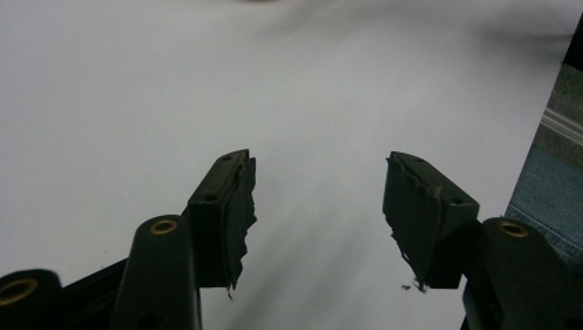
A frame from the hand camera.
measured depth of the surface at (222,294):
0.165 metres.
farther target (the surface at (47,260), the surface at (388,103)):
The surface at (388,103).
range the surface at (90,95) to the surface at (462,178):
0.287 metres.
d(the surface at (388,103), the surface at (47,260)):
0.254 metres.
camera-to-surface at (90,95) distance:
0.230 metres.
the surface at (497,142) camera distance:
0.233 metres.
